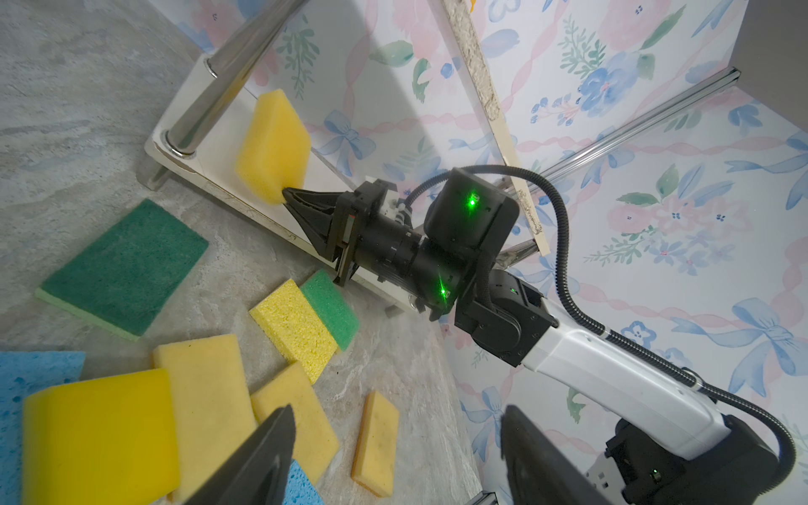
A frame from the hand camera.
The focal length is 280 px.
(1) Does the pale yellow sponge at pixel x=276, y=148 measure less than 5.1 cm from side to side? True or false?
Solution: false
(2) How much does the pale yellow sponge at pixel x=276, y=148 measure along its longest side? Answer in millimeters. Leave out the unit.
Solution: 109
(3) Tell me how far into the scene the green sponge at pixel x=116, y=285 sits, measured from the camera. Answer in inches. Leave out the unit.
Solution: 9.3
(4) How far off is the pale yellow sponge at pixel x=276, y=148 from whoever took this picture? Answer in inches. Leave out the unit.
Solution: 12.0
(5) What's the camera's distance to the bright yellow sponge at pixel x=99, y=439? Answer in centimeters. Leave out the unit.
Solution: 18.2
